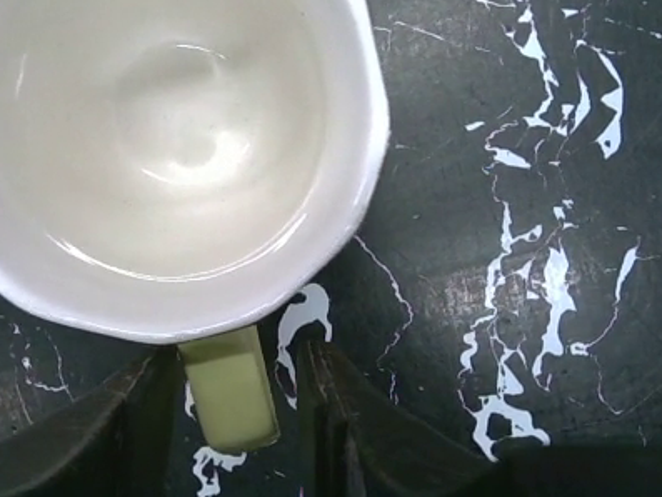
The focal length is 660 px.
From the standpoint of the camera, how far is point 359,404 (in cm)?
10.3

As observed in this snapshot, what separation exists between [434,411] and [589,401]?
0.055 metres

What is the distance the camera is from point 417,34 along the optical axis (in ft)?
0.738

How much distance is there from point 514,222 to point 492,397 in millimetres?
63

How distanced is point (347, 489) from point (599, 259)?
19.4cm

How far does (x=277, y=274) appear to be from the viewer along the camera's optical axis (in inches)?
4.98

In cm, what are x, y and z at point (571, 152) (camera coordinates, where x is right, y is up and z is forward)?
(8.0, 3.2, 22.9)

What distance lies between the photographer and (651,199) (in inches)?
9.09

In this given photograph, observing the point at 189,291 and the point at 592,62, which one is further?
the point at 592,62

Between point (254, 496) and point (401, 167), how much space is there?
13.5cm

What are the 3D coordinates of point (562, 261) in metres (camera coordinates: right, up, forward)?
(0.079, -0.005, 0.234)

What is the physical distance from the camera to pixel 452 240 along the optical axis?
0.233m

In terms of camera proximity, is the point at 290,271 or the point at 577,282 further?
the point at 577,282

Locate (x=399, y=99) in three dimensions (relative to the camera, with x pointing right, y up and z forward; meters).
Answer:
(0.023, 0.050, 0.228)

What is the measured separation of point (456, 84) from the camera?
22.7 centimetres

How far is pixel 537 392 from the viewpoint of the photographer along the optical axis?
239mm

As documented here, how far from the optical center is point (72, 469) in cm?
7.2

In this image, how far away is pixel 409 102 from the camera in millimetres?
228

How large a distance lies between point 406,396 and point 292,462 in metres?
0.050

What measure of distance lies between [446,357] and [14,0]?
177 mm

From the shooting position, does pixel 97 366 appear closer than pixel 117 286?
No
